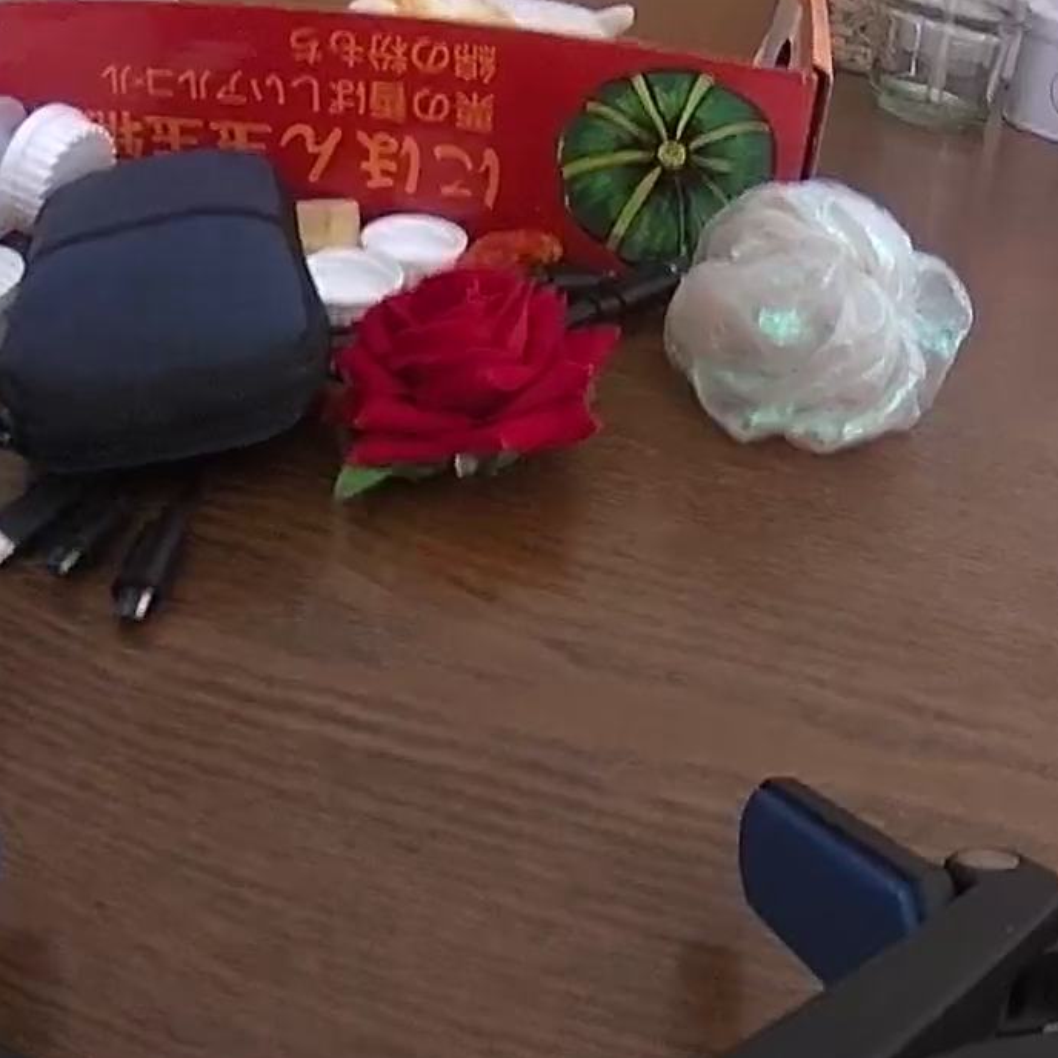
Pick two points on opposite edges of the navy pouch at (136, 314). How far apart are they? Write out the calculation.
Actual size ≈ 6.7 cm
Endpoints: (5, 335), (314, 287)
Size in pixels = sqrt((314 - 5)^2 + (335 - 287)^2) = 313 px
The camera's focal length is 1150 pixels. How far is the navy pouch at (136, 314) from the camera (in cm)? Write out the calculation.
Distance from the camera = focal length * actual size / size in pixels = 1150 * 6.7 / 313 = 24.6 cm
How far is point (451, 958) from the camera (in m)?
0.157
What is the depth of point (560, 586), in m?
0.221
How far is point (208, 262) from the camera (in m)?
0.252
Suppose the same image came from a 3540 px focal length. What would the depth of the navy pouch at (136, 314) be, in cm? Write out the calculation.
Distance from the camera = focal length * actual size / size in pixels = 3540 * 6.7 / 313 = 75.8 cm
